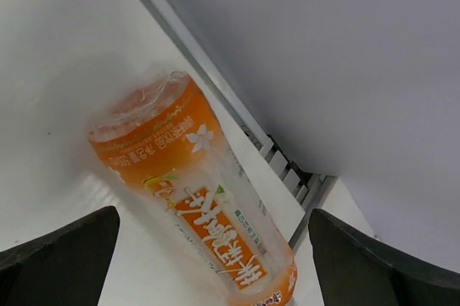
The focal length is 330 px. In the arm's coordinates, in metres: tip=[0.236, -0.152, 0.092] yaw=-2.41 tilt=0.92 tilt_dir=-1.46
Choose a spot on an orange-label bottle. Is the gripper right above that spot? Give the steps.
Orange-label bottle: at (174, 151)
Going straight down, the gripper lands at: (176, 202)
Gap right in the image ≈ -0.006 m
Gap up in the image ≈ 0.028 m
Image right, in the arm's axes = (cos(yaw), sin(yaw)) = (cos(-2.41), sin(-2.41)) = (-0.744, -0.668)
Image up, in the arm's axes = (-sin(yaw), cos(yaw)) = (0.668, -0.744)
Move = gap right × image right + gap up × image up = -0.006 × (-0.744, -0.668) + 0.028 × (0.668, -0.744) = (0.023, -0.017) m
New position = tip + move = (0.236, -0.152) + (0.023, -0.017) = (0.259, -0.169) m
Length of the move = √(0.023² + (-0.017)²) = 0.029 m
Lined up (within 0.02 m)? 0.029 ≥ 0.02, so no
